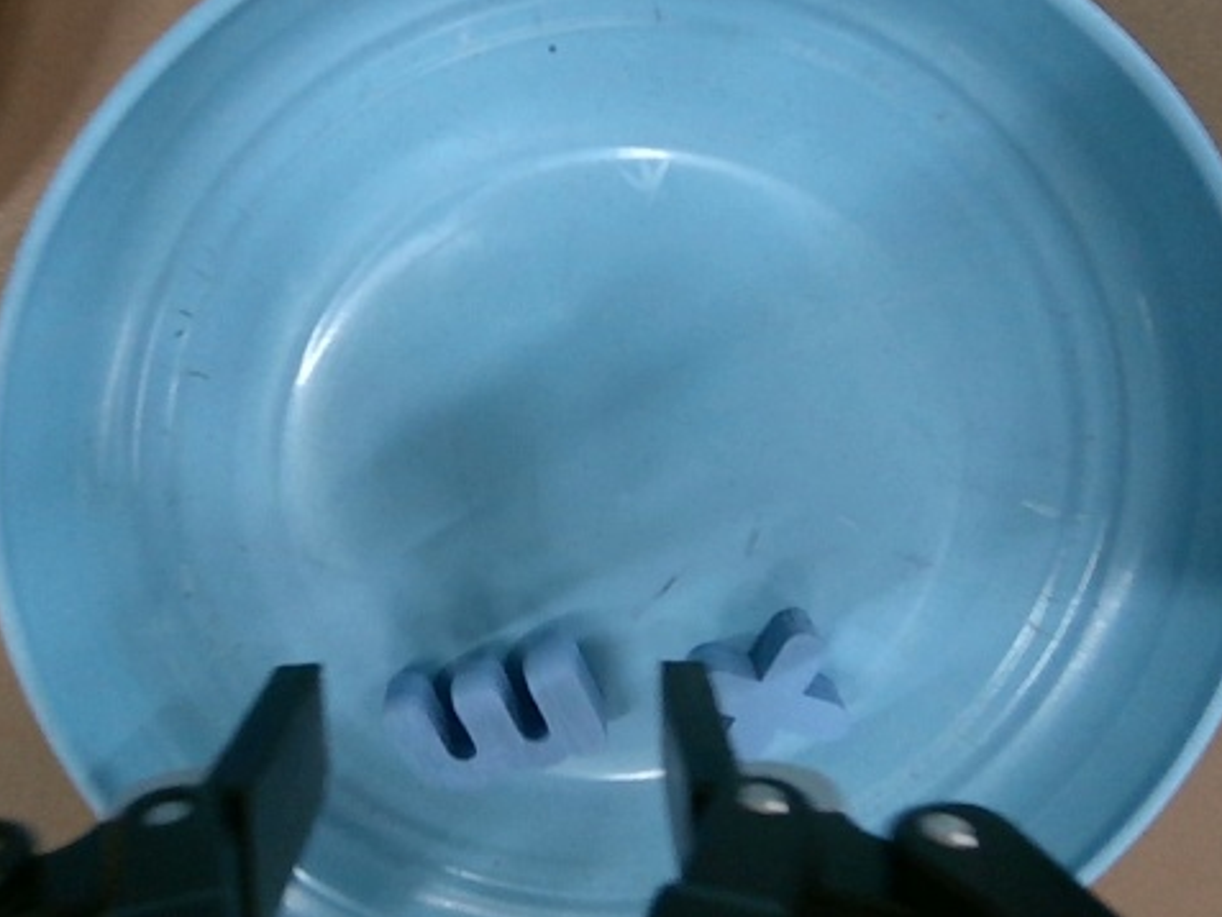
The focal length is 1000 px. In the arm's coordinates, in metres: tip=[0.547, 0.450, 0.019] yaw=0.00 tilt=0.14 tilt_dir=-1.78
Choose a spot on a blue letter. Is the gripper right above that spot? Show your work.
Blue letter: at (511, 703)
Where the gripper would land: (492, 678)
Gap right in the image ≈ 0.003 m
Gap up in the image ≈ -0.006 m
Image right, in the arm's axes = (cos(yaw), sin(yaw)) = (cos(0.00), sin(0.00)) = (1.000, 0.000)
Image up, in the arm's axes = (-sin(yaw), cos(yaw)) = (0.000, 1.000)
Move = gap right · image right + gap up · image up = 0.003 · (1.000, 0.000) + (-0.006) · (0.000, 1.000) = (0.003, -0.006) m
Goal = tip + move = (0.547, 0.450) + (0.003, -0.006) = (0.550, 0.444) m
Length of the move = √(0.003² + (-0.006)²) = 0.007 m
Lined up (within 0.02 m)? 0.007 < 0.02, so yes
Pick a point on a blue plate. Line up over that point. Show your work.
Blue plate: at (626, 190)
Where the gripper would land: (492, 678)
Gap right in the image ≈ 0.023 m
Gap up in the image ≈ 0.083 m
Image right, in the arm's axes = (cos(yaw), sin(yaw)) = (cos(0.00), sin(0.00)) = (1.000, 0.000)
Image up, in the arm's axes = (-sin(yaw), cos(yaw)) = (0.000, 1.000)
Move = gap right · image right + gap up · image up = 0.023 · (1.000, 0.000) + 0.083 · (0.000, 1.000) = (0.023, 0.083) m
Goal = tip + move = (0.547, 0.450) + (0.023, 0.083) = (0.570, 0.533) m
Length of the move = √(0.023² + 0.083²) = 0.086 m
Lined up before the move (within 0.02 m)? 0.086 ≥ 0.02, so no
